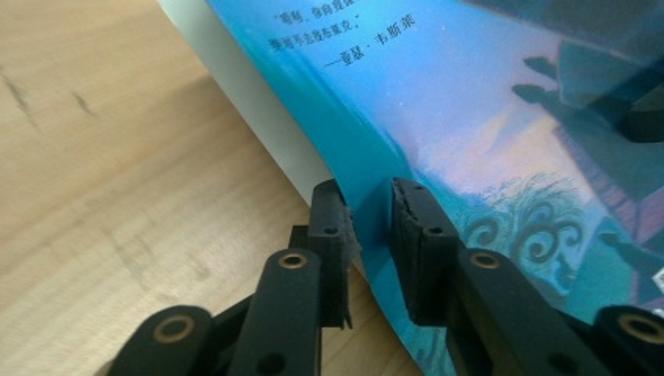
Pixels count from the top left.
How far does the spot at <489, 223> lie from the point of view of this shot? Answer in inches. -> roughly 5.7 in
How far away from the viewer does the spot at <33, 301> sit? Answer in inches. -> roughly 5.1 in
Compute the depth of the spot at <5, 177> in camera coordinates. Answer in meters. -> roughly 0.142 m
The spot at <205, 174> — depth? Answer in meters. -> roughly 0.161 m
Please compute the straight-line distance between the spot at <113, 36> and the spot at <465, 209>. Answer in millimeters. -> roughly 197 mm
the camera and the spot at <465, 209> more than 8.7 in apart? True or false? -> false
